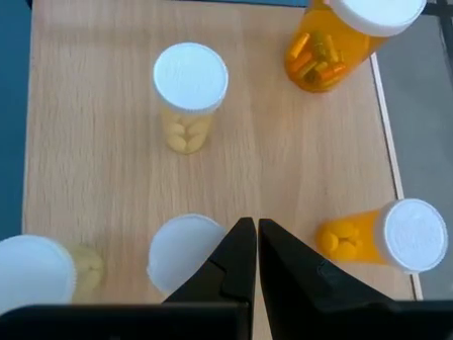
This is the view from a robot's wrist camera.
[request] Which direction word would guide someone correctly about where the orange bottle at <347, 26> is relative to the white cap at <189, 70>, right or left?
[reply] right
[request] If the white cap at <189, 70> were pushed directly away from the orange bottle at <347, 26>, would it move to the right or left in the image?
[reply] left
